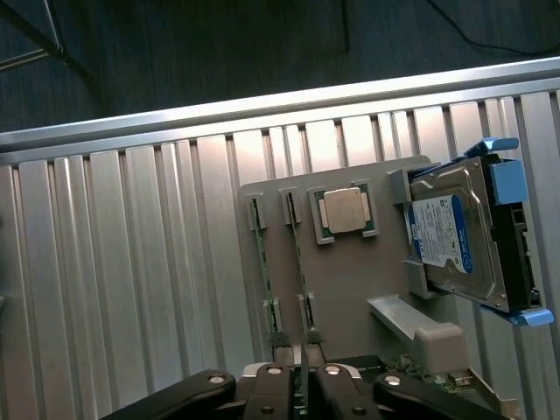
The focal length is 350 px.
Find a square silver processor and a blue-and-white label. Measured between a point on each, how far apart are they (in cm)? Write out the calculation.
Square silver processor: pixel (343, 212), depth ≈ 35.0 cm
Blue-and-white label: pixel (434, 219), depth ≈ 29.1 cm
Offset in the image plane ≈ 6.7 cm
Depth offset = 35.0 - 29.1 = 5.9 cm
Total distance = √(offset in the image plane² + depth offset²) = √(6.7² + 5.9²) = 8.9 cm
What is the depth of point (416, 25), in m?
1.262
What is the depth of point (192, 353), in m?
0.362
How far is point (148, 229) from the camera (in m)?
0.370
